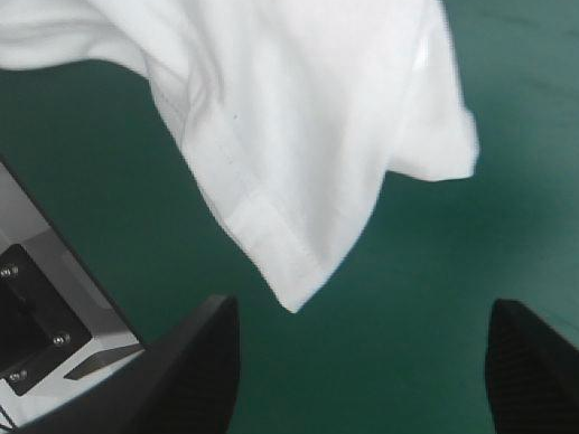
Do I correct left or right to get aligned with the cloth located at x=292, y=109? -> Left
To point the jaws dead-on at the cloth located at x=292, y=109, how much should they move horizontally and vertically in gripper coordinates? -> 0.024m left, then 0.032m up
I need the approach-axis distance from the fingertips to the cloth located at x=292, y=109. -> Approx. 0.088m
